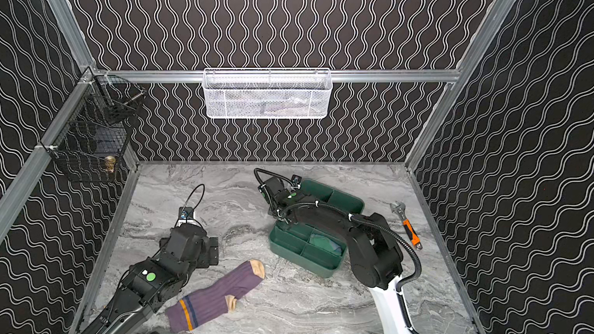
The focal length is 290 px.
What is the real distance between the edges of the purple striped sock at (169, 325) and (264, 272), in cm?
31.2
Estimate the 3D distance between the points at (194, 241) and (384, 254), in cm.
37.2
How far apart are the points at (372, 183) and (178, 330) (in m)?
0.881
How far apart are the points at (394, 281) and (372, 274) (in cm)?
7.4
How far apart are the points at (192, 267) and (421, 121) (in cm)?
100.5
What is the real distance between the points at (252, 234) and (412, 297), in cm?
53.7
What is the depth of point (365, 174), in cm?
119.9
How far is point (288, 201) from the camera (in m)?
0.746
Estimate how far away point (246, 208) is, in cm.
109.0
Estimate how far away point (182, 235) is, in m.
0.548
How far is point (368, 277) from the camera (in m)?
0.572
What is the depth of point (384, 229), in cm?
59.0
